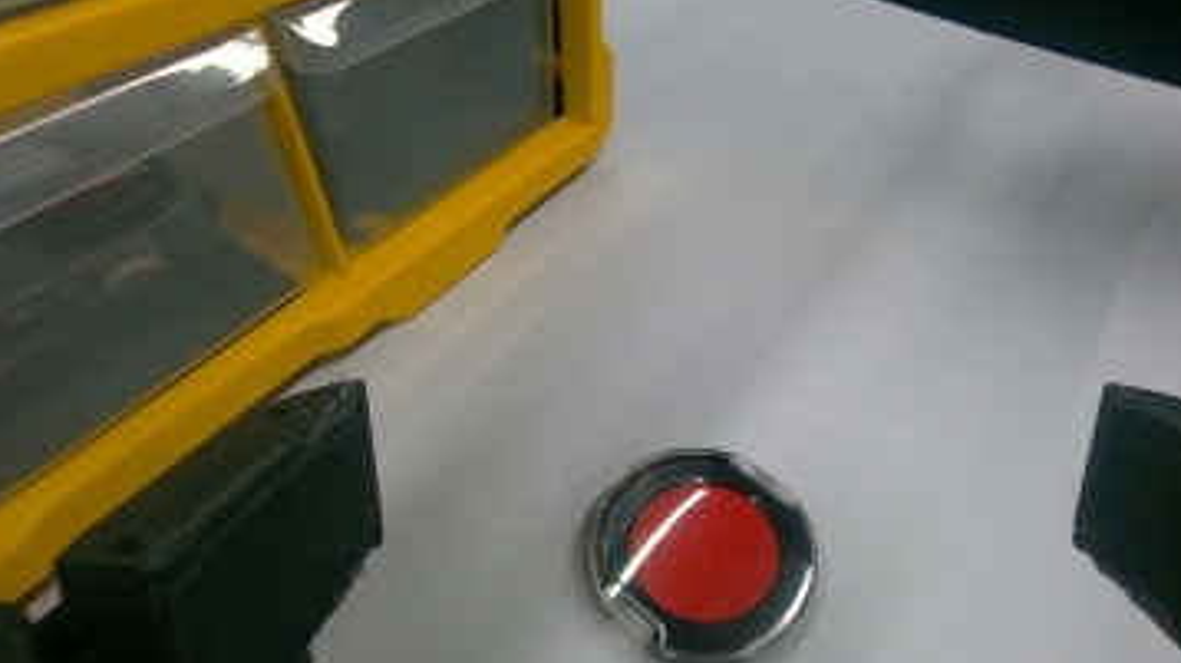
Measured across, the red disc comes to four centimetres.
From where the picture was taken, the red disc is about twenty centimetres away.
